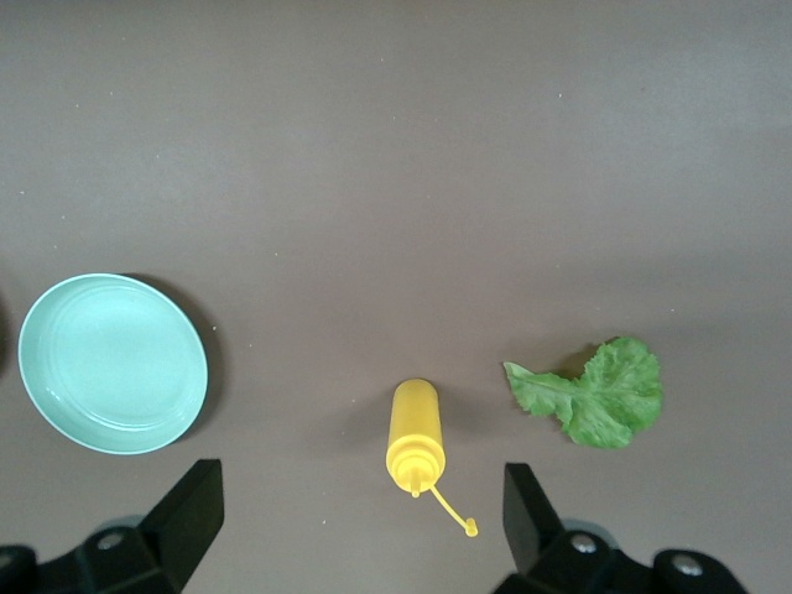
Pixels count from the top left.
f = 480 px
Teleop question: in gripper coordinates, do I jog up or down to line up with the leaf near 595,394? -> Down.
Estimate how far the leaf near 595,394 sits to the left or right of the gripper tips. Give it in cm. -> Right 21.8 cm.
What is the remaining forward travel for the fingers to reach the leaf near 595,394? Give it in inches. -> 12.7 in.
